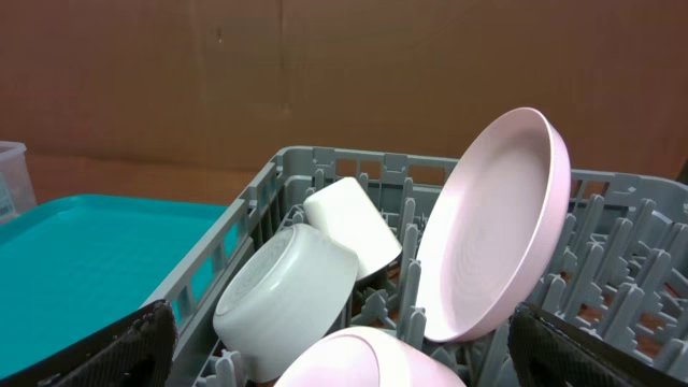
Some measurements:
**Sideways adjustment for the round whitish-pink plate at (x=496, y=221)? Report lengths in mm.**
right 124

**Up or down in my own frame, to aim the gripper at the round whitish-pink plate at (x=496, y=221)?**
down

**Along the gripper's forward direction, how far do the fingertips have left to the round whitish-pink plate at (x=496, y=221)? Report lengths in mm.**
175

